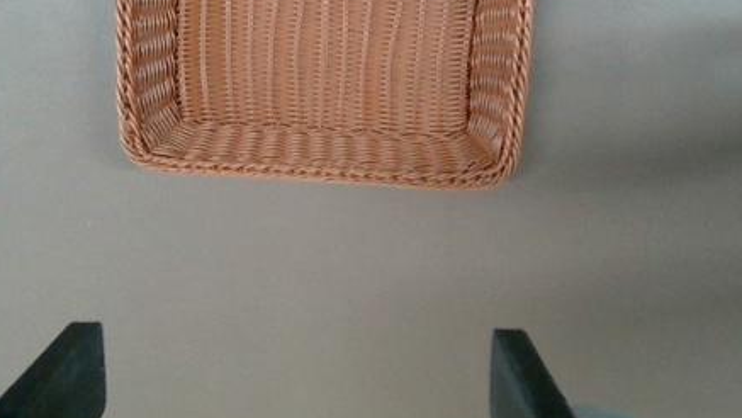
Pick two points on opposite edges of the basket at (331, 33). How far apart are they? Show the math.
Actual size ≈ 34.6 cm
Edge pixels: (117, 20), (530, 44)
Apparent size = √((530 - 117)² + (44 - 20)²) = 414 px
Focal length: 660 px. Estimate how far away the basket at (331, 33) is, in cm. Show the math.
Distance = focal length × actual size / apparent size = 660 × 34.6 / 414 = 55.2 cm
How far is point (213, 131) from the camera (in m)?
0.614
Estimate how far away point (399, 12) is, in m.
0.602
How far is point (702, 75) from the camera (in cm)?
61.0
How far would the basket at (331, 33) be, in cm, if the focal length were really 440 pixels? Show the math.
Distance = focal length × actual size / apparent size = 440 × 34.6 / 414 = 36.8 cm
